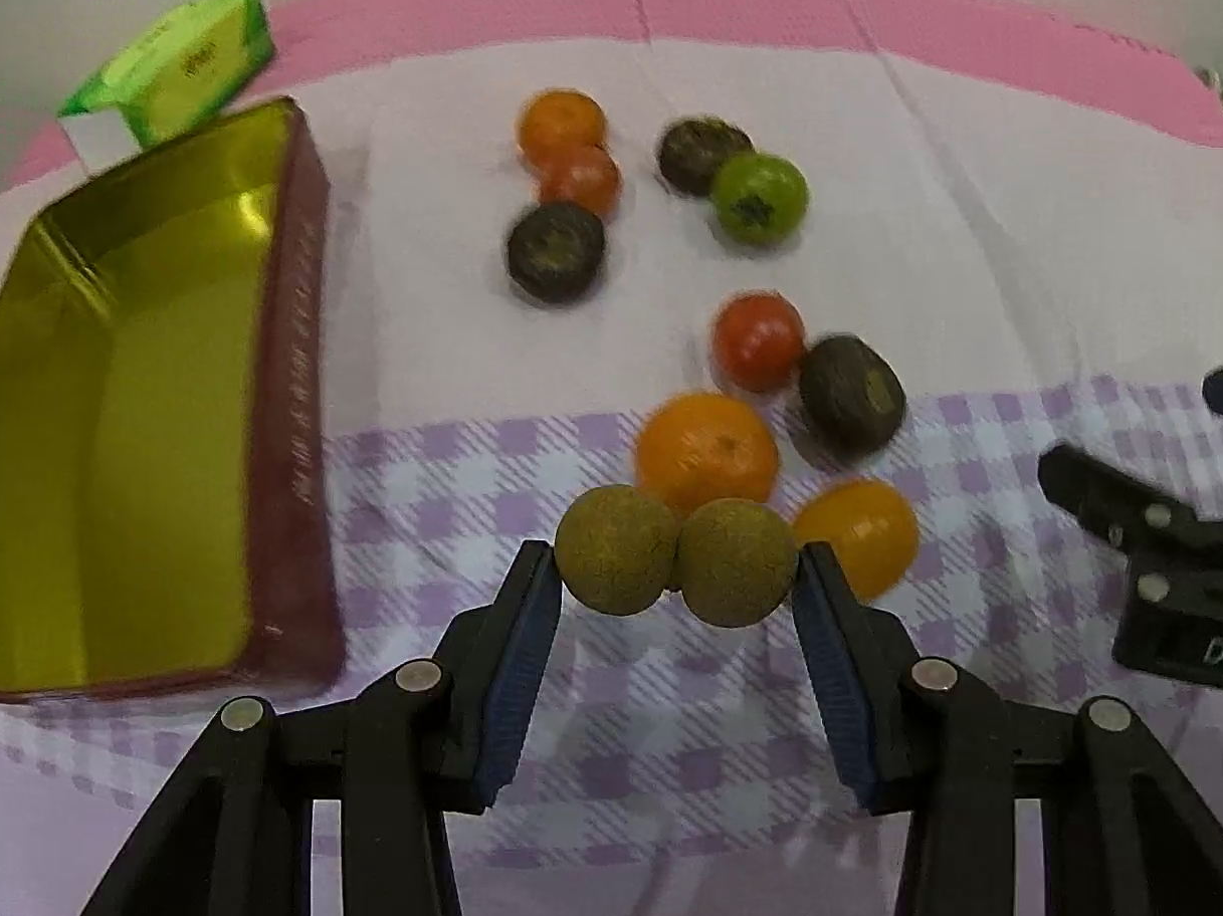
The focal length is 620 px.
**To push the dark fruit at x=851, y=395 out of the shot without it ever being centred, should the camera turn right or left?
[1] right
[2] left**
2

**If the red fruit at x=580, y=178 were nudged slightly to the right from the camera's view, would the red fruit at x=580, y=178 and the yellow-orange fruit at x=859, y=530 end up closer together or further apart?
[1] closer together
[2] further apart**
1

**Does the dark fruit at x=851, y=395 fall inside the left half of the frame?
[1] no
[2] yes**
1

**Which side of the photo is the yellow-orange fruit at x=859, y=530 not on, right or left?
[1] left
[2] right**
1

